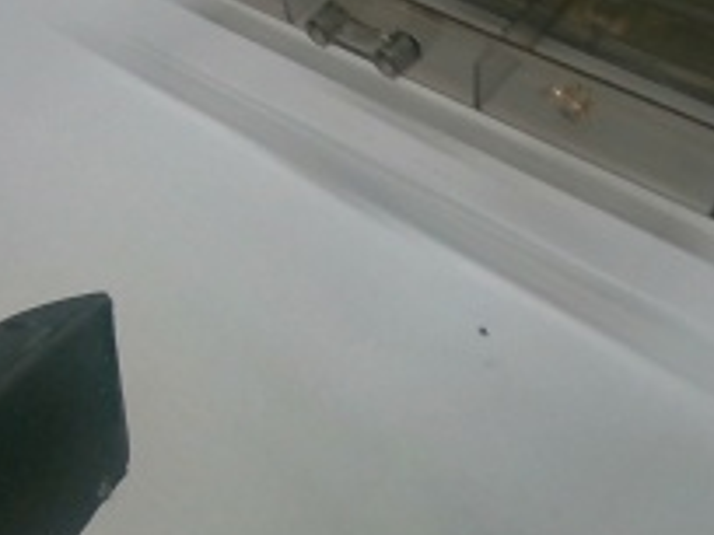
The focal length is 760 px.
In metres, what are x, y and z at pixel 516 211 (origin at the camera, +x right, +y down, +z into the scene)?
(0.050, -0.017, 0.234)

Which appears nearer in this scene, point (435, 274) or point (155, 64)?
point (435, 274)

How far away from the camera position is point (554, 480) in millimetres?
184

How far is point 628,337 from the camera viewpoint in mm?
205

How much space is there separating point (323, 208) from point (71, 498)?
16.7cm

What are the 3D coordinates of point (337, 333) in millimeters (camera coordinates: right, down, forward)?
(-5, 19, 214)

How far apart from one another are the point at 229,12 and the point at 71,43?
0.061m

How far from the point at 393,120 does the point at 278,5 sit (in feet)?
0.174

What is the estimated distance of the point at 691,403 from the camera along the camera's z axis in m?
0.192

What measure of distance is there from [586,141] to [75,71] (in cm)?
19.3

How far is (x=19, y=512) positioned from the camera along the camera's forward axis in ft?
0.239

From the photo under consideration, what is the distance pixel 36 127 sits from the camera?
275mm

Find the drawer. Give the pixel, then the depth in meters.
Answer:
[432, 19], 0.202 meters

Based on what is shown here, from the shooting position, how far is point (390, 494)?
0.186 m

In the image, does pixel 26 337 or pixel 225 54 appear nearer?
pixel 26 337

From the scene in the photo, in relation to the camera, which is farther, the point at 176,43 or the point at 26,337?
the point at 176,43

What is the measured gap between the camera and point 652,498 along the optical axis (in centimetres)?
17.8

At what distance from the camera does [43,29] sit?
308 mm
